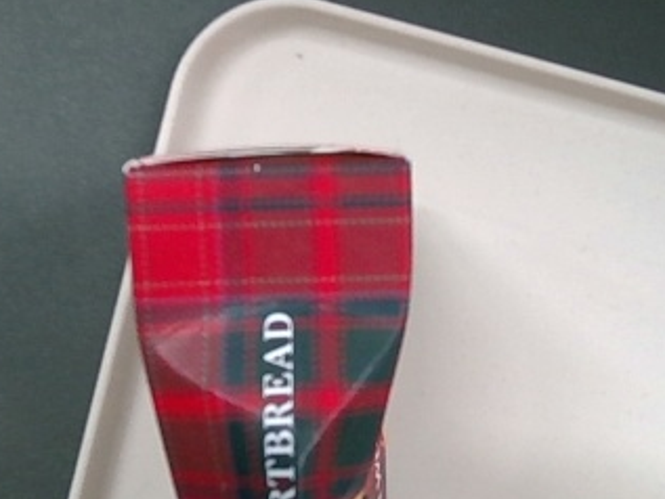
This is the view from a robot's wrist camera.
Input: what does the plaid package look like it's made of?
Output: thin cardboard
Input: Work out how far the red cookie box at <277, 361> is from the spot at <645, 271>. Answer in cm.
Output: 17.1 cm
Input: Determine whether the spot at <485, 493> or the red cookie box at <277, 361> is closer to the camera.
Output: the red cookie box at <277, 361>
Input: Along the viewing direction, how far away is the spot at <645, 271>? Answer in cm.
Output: 24.8 cm
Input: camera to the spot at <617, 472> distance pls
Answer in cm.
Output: 24.5 cm
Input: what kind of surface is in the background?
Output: a plain dark grey-green surface
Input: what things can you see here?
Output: a red tartan shortbread box and an off-white tray
